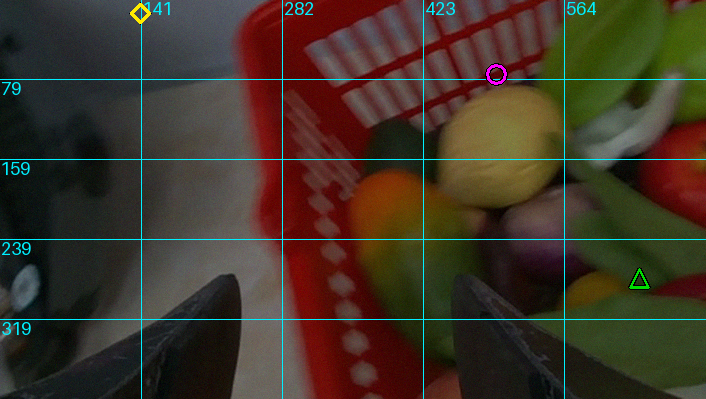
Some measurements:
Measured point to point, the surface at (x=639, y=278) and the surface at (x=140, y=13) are 0.57 m apart.
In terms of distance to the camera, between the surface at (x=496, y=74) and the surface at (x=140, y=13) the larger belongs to the surface at (x=140, y=13).
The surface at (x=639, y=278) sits 0.31 m from the camera.
